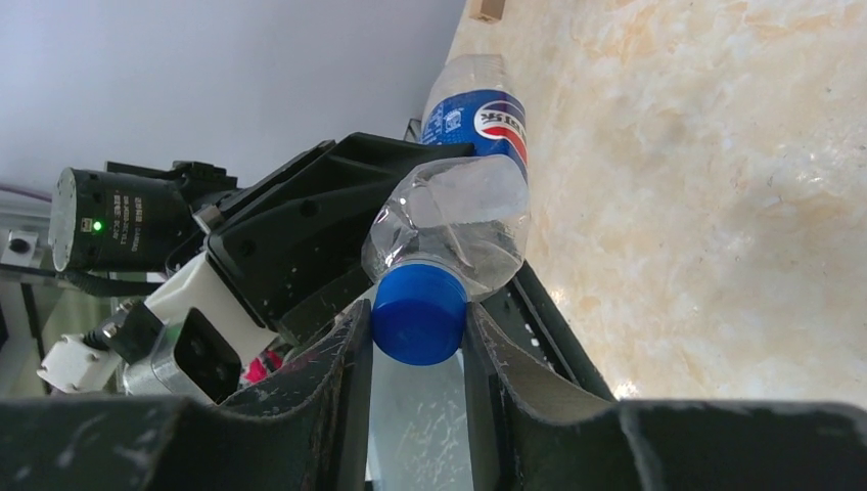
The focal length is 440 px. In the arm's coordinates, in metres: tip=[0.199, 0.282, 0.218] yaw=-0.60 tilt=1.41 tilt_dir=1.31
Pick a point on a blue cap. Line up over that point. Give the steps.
Blue cap: pixel (419, 306)
Going straight down, the gripper lands at: (772, 340)
Gap right in the picture ≈ 0.020 m (measured parallel to the ground, though from here the point appears left of the landing spot)
Gap up in the picture ≈ -0.003 m
Picture right, in the arm's axes = (cos(yaw), sin(yaw)) = (cos(-0.60), sin(-0.60)) = (0.825, -0.565)
Picture up, in the arm's axes = (-sin(yaw), cos(yaw)) = (0.565, 0.825)
Move = gap right * picture right + gap up * picture up = 0.020 * (0.825, -0.565) + (-0.003) * (0.565, 0.825) = (0.015, -0.014) m
Target = tip + move = (0.199, 0.282) + (0.015, -0.014) = (0.214, 0.268) m
Distance to move = sqrt(0.015^2 + (-0.014)^2) = 0.021 m
Lined up before moving (within 0.02 m)? 0.021 >= 0.02, so no
